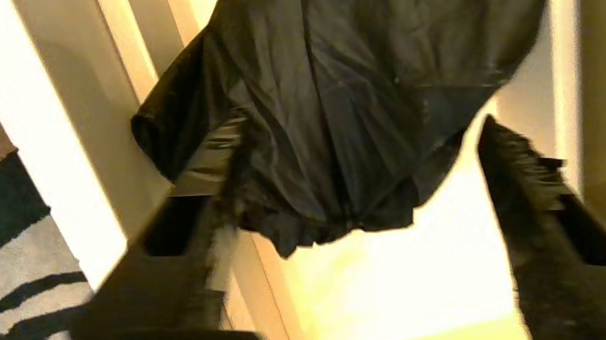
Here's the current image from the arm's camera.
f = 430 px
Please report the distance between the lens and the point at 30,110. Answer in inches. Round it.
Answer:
Roughly 5 in
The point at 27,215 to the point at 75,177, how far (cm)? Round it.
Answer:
Roughly 53 cm
